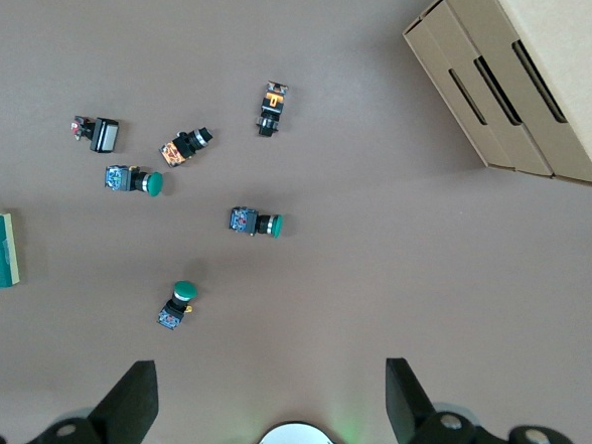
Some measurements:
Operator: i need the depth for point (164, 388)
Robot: 70.8 cm.
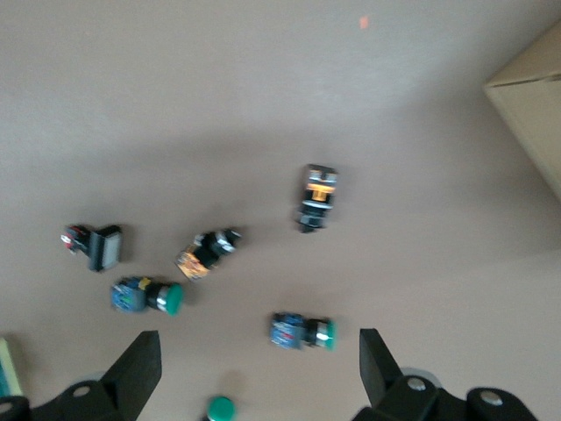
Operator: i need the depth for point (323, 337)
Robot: 42.2 cm.
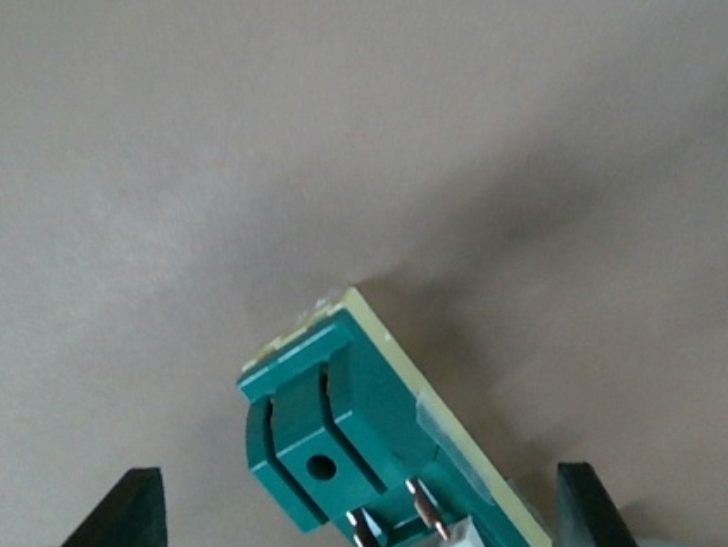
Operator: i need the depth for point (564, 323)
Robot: 21.2 cm.
